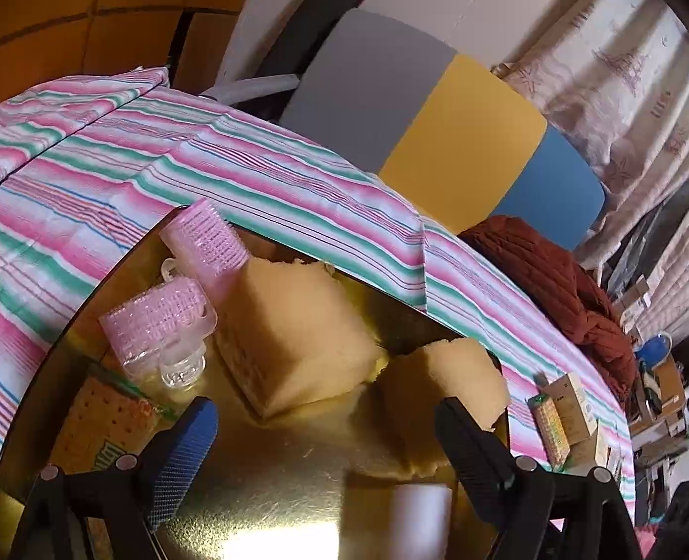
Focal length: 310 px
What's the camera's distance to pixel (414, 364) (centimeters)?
Estimated at 17.4 cm.
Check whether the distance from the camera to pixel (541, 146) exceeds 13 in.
Yes.
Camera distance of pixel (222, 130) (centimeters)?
36.5 cm or so.
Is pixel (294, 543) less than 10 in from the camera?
Yes.
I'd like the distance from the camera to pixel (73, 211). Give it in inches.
The camera is 7.3 in from pixel (73, 211).
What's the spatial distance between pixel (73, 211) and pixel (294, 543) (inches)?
About 12.3 in apart.
